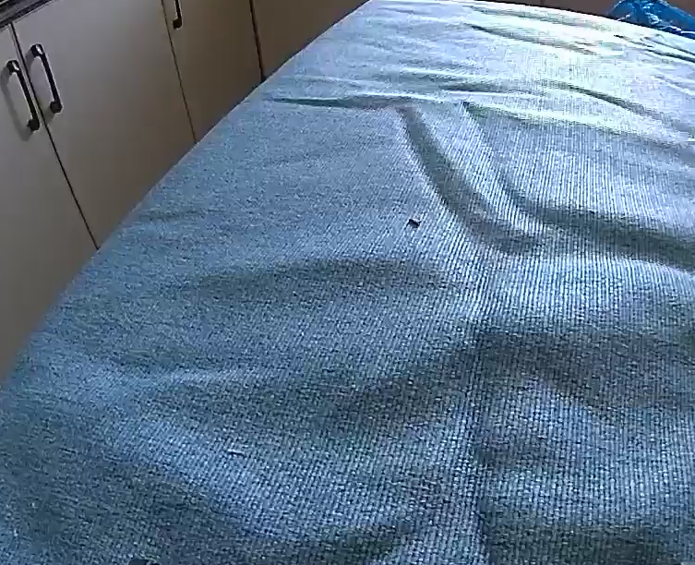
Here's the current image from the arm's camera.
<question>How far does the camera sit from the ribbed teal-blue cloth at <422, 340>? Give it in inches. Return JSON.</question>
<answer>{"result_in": 6.0}</answer>
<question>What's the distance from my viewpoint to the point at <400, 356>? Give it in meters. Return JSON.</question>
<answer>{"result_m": 0.148}</answer>
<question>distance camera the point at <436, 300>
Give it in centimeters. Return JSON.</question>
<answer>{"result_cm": 16.3}</answer>
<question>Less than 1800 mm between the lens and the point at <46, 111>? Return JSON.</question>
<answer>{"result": true}</answer>
